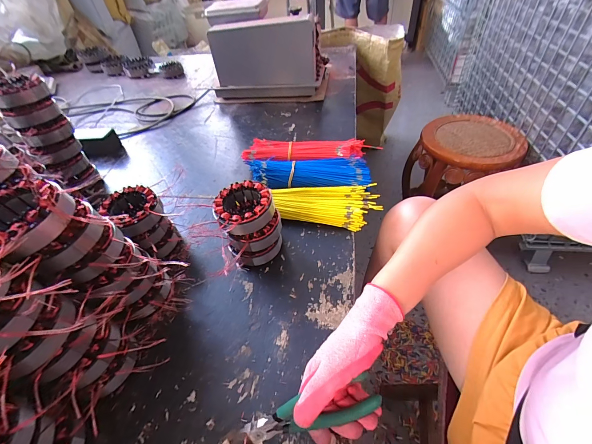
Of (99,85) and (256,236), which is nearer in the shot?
(256,236)

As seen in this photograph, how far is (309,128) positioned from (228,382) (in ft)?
1.99

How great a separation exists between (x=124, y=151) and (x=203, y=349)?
2.036 ft

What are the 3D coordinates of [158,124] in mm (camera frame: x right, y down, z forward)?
(-403, -287, 847)

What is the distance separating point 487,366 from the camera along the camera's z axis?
422 millimetres

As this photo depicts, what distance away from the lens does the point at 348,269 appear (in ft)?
1.50

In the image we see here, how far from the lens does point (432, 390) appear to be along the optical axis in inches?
27.99

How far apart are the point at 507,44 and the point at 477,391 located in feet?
3.89

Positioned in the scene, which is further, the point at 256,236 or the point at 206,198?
the point at 206,198

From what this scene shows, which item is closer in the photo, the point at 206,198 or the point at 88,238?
the point at 88,238

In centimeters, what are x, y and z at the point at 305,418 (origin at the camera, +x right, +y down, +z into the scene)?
(0.9, 18.0, 26.5)

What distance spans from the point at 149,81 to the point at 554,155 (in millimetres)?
1367

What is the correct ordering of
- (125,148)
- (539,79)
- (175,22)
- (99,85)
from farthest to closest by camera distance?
(175,22), (99,85), (539,79), (125,148)

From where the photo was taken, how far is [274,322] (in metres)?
0.41

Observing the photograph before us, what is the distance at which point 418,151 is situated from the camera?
3.346 feet

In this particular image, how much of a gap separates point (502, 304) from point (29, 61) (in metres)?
1.79

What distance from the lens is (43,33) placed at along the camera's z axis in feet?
4.27

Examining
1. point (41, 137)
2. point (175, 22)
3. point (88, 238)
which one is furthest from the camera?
point (175, 22)

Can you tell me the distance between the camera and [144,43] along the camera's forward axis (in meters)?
1.93

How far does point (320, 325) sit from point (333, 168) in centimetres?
30.9

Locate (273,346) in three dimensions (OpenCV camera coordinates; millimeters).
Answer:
(-31, 167, 389)

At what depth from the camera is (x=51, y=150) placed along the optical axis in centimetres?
57.2

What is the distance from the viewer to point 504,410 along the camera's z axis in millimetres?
339
